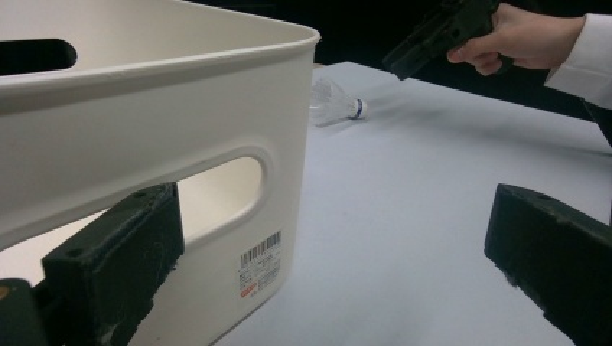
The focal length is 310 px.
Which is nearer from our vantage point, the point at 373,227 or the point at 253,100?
the point at 253,100

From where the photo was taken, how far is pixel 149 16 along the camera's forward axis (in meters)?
0.242

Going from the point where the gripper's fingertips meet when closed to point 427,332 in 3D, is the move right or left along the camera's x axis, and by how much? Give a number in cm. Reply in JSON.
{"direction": "right", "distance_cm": 6.3}

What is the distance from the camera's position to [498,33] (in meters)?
0.345

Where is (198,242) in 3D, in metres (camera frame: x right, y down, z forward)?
(-0.045, 0.029, 0.132)

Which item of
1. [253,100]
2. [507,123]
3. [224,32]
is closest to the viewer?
[253,100]

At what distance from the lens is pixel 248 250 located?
161 mm

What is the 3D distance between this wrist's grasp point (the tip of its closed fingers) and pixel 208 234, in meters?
0.059

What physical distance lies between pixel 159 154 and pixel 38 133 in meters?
0.032

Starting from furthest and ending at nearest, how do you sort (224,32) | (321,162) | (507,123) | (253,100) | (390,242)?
(507,123) > (321,162) > (390,242) > (224,32) > (253,100)

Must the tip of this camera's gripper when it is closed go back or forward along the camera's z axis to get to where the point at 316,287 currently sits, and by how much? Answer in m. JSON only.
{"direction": "forward", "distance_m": 0.093}

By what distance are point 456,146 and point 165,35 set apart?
1.127 ft

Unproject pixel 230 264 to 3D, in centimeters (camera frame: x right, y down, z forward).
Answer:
(-3.7, 4.5, 15.4)

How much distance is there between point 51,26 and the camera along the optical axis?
0.258 metres

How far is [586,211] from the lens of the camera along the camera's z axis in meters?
0.300

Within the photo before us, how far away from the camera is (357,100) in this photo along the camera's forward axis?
43.6 cm

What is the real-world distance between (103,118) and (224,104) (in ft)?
0.130

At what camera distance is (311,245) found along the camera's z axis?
237 millimetres

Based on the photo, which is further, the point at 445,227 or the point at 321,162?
the point at 321,162

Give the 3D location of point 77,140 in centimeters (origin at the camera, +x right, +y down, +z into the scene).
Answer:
(-6.1, -0.9, 8.3)

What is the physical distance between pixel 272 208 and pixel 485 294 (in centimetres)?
16.2

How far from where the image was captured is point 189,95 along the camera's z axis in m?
0.102

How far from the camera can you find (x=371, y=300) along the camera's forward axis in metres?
0.201

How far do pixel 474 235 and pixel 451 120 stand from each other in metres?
0.254

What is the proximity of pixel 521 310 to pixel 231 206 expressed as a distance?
0.713 ft

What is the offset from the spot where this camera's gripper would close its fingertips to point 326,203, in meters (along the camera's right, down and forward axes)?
(0.009, 0.020, 0.168)

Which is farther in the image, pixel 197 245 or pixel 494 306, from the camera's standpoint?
pixel 494 306
